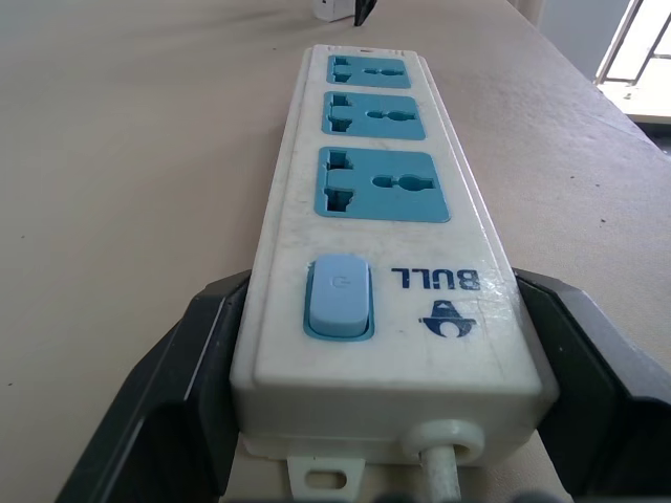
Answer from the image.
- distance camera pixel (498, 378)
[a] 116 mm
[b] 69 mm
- [b]
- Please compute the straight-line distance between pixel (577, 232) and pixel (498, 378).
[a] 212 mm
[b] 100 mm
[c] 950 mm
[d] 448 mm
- [b]
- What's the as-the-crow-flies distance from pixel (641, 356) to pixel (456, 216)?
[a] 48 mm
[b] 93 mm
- [a]
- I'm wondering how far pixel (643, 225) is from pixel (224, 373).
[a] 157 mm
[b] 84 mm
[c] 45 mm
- [a]
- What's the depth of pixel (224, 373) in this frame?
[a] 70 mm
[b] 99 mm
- [a]
